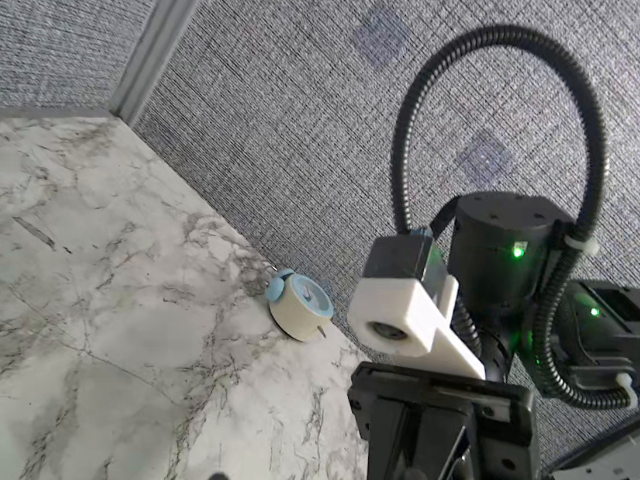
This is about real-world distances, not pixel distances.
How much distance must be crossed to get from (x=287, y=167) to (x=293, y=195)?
0.05 meters

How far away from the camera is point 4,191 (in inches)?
15.25

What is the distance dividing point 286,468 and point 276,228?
407mm

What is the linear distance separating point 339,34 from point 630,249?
1.778 ft

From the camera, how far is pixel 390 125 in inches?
24.95

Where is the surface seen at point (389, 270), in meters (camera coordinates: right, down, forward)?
(0.032, 0.014, 0.178)

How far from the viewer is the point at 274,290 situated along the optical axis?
543 millimetres

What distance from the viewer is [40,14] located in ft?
1.57

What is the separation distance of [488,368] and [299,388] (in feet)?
0.98

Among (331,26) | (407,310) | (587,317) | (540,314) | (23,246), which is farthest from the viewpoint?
(331,26)

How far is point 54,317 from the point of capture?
33.0 cm

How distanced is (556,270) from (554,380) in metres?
0.07

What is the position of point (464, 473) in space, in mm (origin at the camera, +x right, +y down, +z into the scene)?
(74, 112, 195)

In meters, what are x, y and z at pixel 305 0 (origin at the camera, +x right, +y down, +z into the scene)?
(-0.021, -0.332, 0.615)

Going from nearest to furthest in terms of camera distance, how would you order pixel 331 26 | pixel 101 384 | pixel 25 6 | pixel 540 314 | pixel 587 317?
pixel 540 314, pixel 587 317, pixel 101 384, pixel 25 6, pixel 331 26

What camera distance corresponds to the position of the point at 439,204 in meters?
0.65

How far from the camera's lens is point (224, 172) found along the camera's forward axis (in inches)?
27.80

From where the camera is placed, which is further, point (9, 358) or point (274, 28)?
point (274, 28)

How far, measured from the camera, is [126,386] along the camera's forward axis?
1.080 feet

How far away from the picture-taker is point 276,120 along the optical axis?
66.7 cm

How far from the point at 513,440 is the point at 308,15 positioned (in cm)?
60.1

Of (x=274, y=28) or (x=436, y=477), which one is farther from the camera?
(x=274, y=28)

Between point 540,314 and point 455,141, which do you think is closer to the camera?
point 540,314
